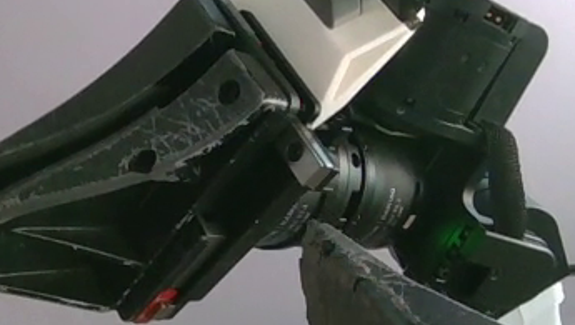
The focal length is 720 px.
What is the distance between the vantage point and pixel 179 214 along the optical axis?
22.8 cm

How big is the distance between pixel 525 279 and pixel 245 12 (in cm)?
17.2

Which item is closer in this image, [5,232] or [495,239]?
[5,232]

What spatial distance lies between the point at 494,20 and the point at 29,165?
0.17 metres

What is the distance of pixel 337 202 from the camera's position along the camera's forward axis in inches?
10.54

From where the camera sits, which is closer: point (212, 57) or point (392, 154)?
point (212, 57)

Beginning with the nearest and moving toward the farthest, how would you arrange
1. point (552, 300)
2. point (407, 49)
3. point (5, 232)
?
1. point (5, 232)
2. point (407, 49)
3. point (552, 300)

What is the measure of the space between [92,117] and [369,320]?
0.14 metres

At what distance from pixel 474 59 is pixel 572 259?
21.35 inches

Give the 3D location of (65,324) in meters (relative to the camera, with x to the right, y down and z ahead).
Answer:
(-0.242, 0.178, 0.756)

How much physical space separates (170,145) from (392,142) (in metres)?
0.11

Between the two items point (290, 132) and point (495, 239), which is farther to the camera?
point (495, 239)

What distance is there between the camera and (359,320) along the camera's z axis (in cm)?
11.2

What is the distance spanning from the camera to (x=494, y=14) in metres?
0.28

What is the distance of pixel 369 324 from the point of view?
107mm

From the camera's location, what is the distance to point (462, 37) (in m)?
0.28

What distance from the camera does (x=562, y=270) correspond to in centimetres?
33.2

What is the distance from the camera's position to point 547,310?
1.152ft

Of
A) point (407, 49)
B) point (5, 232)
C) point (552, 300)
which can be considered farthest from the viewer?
point (552, 300)

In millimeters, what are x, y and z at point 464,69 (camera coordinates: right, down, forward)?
(64, -35, 283)

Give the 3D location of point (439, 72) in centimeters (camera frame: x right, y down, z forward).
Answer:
(5.4, -3.4, 28.2)

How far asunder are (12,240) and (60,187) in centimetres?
2.5

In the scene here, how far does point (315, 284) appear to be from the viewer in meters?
0.14
